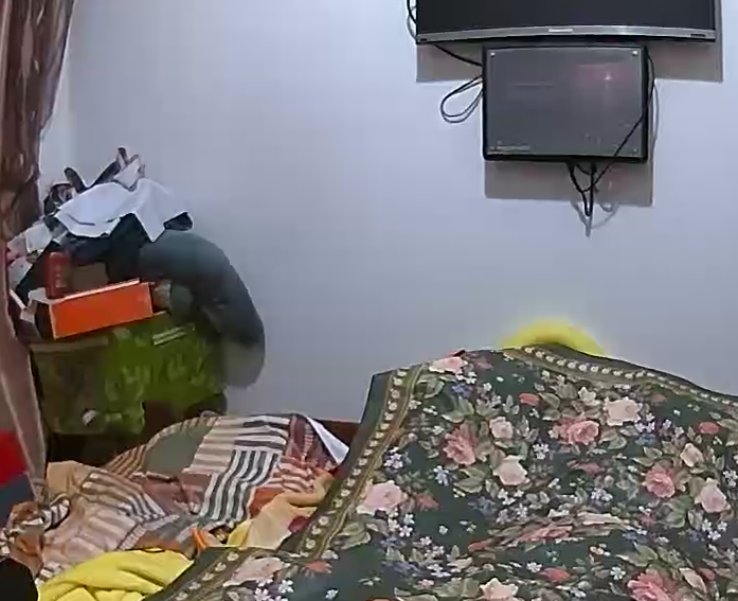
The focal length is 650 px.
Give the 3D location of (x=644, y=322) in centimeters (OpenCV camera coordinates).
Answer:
(67.9, 3.9, 153.1)

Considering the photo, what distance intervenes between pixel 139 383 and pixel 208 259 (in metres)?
0.385

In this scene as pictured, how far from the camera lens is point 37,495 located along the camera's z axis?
1.119 metres

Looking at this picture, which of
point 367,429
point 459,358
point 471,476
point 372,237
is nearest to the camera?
point 471,476

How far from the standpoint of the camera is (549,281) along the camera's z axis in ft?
5.301

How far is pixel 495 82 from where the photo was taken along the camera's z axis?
1.515 meters

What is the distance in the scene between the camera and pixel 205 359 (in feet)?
6.350

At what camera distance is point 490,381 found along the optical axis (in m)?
0.898

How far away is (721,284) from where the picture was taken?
4.696 feet

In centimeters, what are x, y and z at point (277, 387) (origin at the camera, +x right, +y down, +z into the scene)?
(-28.2, 26.0, 199.9)

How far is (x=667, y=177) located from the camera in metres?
1.446

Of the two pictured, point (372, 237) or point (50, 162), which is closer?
point (372, 237)

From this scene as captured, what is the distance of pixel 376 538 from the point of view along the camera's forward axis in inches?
26.16

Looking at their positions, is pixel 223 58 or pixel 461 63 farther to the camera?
pixel 223 58

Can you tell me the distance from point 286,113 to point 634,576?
161.7 centimetres

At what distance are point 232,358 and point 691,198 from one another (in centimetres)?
141.1

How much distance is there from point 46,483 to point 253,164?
1120mm

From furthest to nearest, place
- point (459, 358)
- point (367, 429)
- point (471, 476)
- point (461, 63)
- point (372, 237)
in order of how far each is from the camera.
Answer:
point (372, 237) → point (461, 63) → point (459, 358) → point (367, 429) → point (471, 476)

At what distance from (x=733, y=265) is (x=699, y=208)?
0.163 meters

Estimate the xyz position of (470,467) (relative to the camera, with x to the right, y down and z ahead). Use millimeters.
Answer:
(124, 204, 777)

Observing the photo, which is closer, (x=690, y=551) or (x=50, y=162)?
(x=690, y=551)

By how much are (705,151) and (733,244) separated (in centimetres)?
23.7

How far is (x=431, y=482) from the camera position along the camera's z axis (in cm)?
74.3
